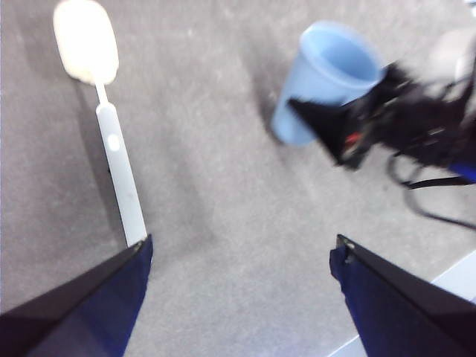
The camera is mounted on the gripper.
* **the cup along-axis offset from the fingertips:** 8.8 inches
* **forward distance from the jaw tips along the gripper's axis to the brush handle:** 8.1 inches
* **offset from gripper axis to the cup:** right: 3.0 inches and up: 2.1 inches
* **TCP lateral offset to the brush handle:** left: 4.8 inches
